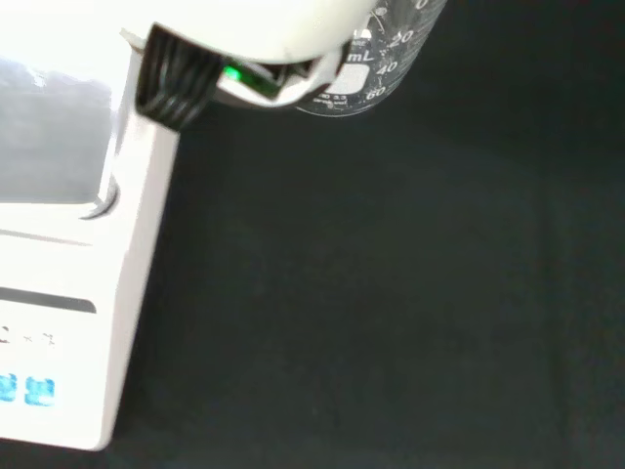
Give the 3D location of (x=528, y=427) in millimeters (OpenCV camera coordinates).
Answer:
(108, 98, 305)

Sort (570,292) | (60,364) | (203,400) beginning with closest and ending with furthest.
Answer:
(60,364) → (203,400) → (570,292)

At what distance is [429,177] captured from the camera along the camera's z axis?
0.33 m

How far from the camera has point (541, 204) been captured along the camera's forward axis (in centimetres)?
33.7

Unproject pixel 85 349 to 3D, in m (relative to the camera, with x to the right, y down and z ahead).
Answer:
(-0.099, 0.049, 0.259)

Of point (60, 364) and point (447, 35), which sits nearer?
point (60, 364)

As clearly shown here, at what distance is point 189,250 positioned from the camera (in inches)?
11.88

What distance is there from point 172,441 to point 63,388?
0.186 feet

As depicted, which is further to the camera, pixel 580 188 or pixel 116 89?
pixel 580 188

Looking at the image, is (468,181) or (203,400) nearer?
(203,400)

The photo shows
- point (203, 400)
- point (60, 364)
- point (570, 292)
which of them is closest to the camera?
point (60, 364)

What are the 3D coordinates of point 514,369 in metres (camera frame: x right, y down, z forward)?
(0.103, 0.070, 0.312)

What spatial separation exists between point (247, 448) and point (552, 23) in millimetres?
300

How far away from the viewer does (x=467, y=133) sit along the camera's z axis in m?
0.34

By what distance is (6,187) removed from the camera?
0.832 feet

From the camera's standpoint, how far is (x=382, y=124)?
0.33m

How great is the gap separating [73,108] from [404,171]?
17.0cm

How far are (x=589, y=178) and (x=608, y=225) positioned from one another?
2.9 centimetres

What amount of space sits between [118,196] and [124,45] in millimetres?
75

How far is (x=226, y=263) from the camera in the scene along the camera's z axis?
30.3 cm

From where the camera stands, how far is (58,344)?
25.7cm

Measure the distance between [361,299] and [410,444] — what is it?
0.245 ft

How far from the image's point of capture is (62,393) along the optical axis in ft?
0.86
